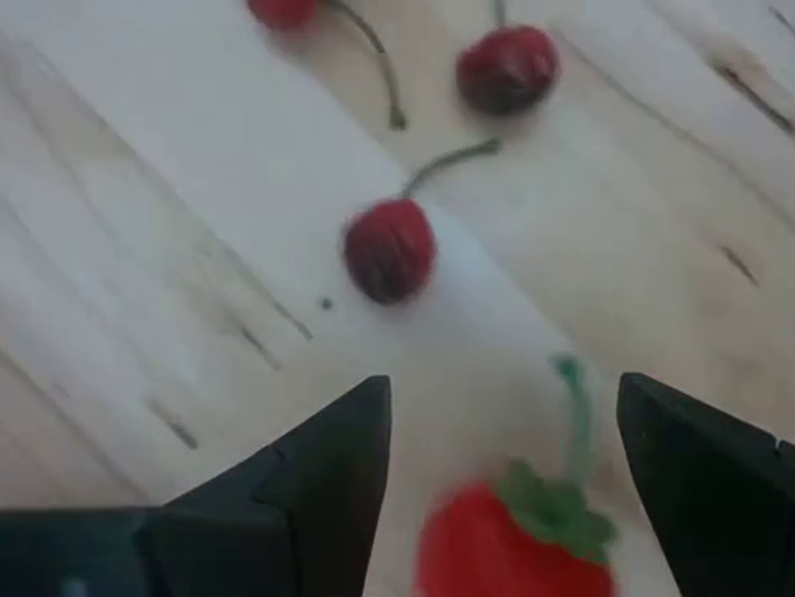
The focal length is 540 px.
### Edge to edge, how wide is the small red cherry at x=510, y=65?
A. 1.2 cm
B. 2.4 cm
B.

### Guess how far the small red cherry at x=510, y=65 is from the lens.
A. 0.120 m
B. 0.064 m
A.

